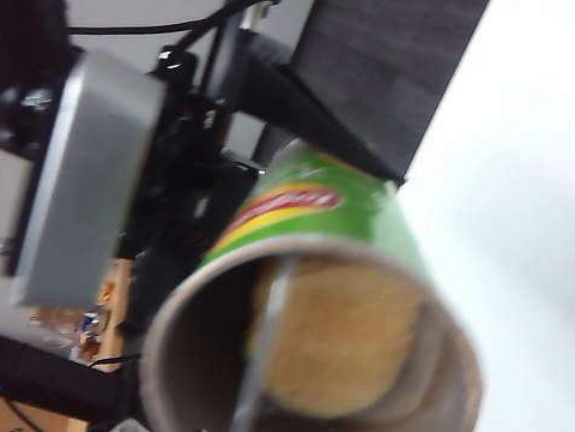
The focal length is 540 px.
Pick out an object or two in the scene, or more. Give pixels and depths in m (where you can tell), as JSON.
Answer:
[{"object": "transparent container", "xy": [255, 353]}, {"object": "chips", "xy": [333, 336], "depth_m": 0.128}]

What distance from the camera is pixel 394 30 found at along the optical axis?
2.199 m

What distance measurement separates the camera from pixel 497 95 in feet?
1.593

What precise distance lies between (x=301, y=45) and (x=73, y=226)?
3278 millimetres

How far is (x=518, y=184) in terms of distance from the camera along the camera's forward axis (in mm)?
428

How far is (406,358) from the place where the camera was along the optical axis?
0.425 feet

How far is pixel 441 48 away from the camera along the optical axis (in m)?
1.833

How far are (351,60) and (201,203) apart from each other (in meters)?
2.400

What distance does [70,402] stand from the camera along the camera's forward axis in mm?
484

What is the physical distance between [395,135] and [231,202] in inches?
69.20

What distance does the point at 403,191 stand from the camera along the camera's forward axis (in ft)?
1.929

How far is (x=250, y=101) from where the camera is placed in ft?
0.693

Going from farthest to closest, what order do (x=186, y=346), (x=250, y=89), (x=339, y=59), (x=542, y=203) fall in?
(x=339, y=59) > (x=542, y=203) > (x=250, y=89) > (x=186, y=346)

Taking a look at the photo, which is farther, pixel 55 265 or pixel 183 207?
pixel 183 207

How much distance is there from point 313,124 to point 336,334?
0.344 feet

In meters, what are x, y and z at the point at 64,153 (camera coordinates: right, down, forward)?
(-0.058, -0.016, 0.147)

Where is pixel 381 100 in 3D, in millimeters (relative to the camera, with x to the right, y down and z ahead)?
(368, -453, 2125)

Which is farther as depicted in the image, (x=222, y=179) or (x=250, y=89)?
(x=222, y=179)
